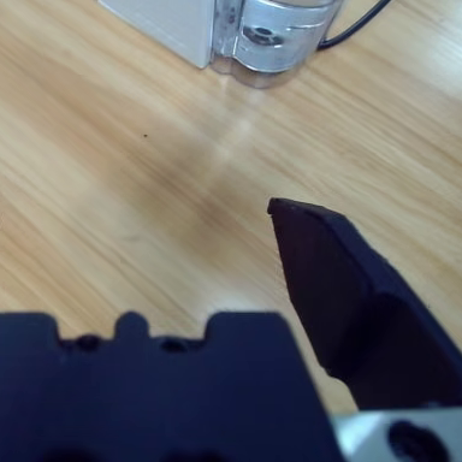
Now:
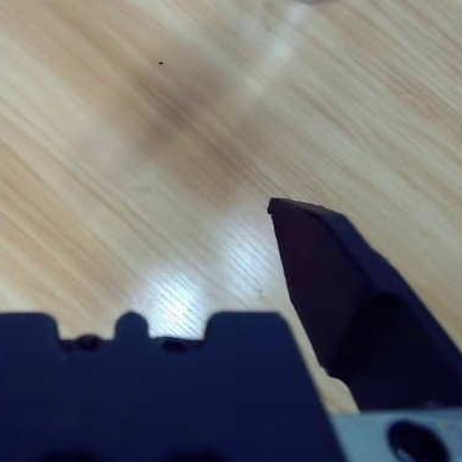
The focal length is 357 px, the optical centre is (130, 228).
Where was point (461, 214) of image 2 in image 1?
[414, 252]
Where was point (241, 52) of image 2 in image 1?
[210, 126]
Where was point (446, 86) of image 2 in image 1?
[381, 146]
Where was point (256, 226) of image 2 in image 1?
[236, 269]
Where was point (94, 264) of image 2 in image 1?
[87, 311]
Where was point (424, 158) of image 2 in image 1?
[372, 204]
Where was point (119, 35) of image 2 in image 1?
[111, 115]
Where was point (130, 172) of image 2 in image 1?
[121, 224]
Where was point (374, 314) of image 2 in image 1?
on the gripper
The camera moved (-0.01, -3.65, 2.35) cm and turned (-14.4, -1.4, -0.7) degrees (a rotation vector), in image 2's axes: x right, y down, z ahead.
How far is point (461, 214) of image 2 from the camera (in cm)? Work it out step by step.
Match in image 1: (414, 252)
Lens distortion: too large to triangulate
Depth by eye ≈ 23.3 cm
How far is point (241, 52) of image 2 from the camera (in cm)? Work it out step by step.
Match in image 1: (210, 126)
Lens distortion: small
Without the rotation = (210, 126) rotated by (14.4, 1.4, 0.7) degrees = (231, 19)
Parallax in y = 19 - 52 = -33 px
Pixels from centre = 19 - 228 = -209 px
Depth = (focal length × move down - pixels from centre × move ahead) / parallax = (357 × (-3.65) - (-209) × 2.35) / (-33) = (-1303.05 - (-491.15)) / (-33) = -811.9 / (-33) = 24.6 cm
